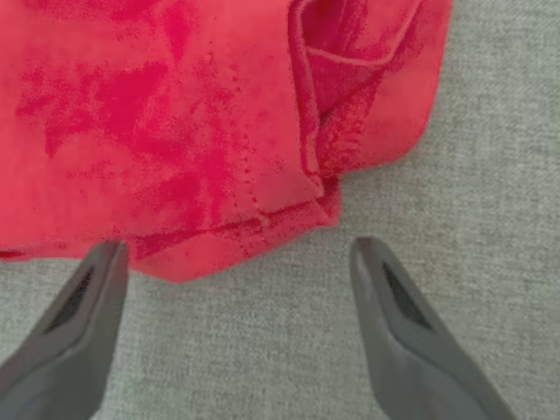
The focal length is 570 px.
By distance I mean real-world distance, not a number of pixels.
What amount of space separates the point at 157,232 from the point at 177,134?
0.069ft

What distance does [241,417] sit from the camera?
0.420ft

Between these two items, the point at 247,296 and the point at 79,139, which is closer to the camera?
the point at 79,139

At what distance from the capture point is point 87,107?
11.1cm

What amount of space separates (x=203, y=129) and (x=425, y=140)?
0.053 metres

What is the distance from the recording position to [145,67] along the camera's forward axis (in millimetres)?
115

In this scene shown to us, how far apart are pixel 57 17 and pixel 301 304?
8.1cm

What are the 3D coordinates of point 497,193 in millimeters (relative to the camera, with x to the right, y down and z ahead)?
(48, -4, 127)

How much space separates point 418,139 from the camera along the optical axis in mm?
119

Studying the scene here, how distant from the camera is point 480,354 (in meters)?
0.123

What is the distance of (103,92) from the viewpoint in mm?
112

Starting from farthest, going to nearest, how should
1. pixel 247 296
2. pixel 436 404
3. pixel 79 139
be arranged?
pixel 247 296
pixel 79 139
pixel 436 404

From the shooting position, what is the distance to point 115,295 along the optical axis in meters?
0.096

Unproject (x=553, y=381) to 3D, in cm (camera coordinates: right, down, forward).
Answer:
(5.8, 3.6, 12.1)

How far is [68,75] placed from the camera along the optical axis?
0.109 m

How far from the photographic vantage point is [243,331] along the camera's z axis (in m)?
0.130

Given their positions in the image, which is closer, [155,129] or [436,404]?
[436,404]

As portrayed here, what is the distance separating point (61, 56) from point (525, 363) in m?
0.116

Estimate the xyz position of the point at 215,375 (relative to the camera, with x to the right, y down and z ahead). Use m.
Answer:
(-0.015, 0.038, 0.130)

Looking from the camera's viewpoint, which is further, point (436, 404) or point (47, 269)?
point (47, 269)

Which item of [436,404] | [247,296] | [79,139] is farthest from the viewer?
[247,296]
